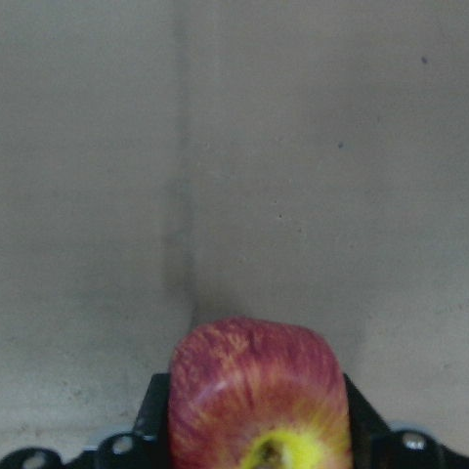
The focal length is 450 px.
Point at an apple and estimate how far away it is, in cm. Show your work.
Location: (258, 395)
Endpoints: (170, 393), (345, 393)
Size in pixels = 345 - 170 = 175 px
True size: about 5.0 cm
Depth = focal length * true size / size in pixels = 450 * 5.0 / 175 = 12.9 cm
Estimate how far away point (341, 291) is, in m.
0.179
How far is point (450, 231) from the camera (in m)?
0.181
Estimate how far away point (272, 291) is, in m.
0.177
